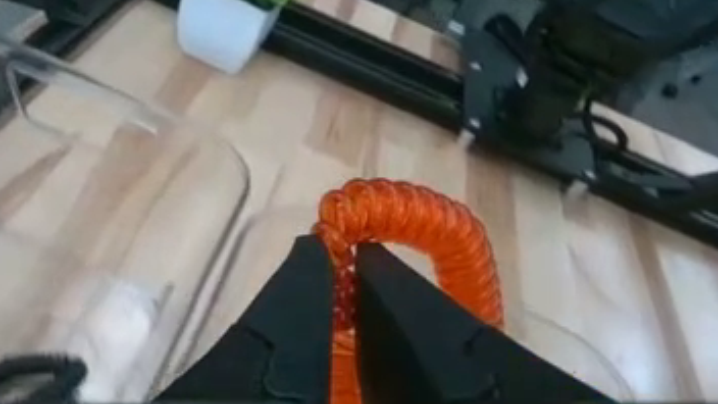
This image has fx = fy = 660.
- Estimate the distance from the camera to the orange-red spring keychain seen at 413,227.
- 0.121m
- Camera-to-point at 702,80 range?
- 3.576m
- What's the distance to the point at 408,368 from the camera position?
- 0.074m
- Calculate the distance from the orange-red spring keychain seen at 413,227 to the point at 408,368.
- 0.048m
- Depth reading at the point at 19,52?
- 0.418m
- distance camera the point at 429,388
- 0.068m
- How far does the camera sit from the point at 384,288?
- 0.088m
- For this image, determine the depth of the point at 337,131.
- 0.520m
